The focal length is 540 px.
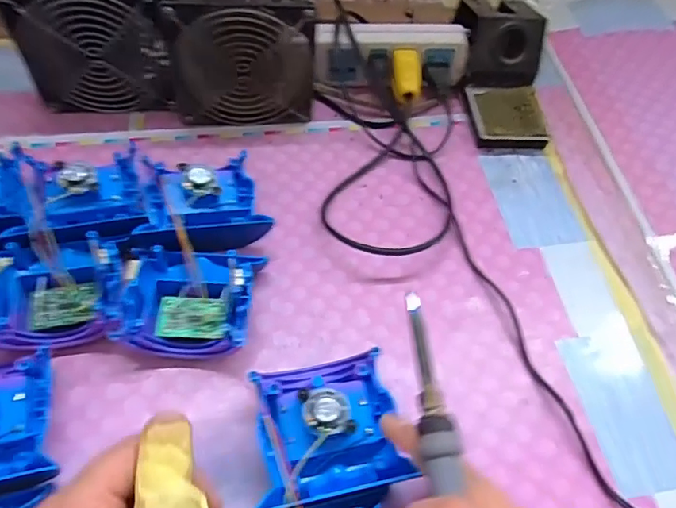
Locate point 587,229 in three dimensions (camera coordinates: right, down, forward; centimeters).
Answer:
(20.9, -2.0, 44.9)

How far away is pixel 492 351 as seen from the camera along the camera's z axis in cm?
38.2

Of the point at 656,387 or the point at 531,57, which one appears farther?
the point at 531,57

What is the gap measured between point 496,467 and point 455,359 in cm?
7.3

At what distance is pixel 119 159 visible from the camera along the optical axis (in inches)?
16.54

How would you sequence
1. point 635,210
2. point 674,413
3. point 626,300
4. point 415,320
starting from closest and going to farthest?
point 415,320, point 674,413, point 626,300, point 635,210

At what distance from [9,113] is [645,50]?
2.098 ft

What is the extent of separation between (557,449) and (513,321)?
0.092m

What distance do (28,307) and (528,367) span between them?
0.343 meters

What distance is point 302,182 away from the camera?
46.3 cm

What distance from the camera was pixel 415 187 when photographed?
1.518ft

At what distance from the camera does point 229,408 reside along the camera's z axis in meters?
0.351

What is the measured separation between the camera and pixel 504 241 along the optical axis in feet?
1.453

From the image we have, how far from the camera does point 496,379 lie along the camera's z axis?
371mm

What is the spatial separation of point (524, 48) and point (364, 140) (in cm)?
17.4

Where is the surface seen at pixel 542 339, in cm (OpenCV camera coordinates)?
(14.9, 6.2, 39.0)

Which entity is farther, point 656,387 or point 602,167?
point 602,167

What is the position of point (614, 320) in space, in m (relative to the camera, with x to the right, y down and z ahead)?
(0.209, 0.050, 0.406)

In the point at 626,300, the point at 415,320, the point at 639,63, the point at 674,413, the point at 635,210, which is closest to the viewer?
the point at 415,320

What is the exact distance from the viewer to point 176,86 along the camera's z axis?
467 mm

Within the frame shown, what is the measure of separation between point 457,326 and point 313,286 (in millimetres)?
110

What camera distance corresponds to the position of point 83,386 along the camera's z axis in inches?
13.57
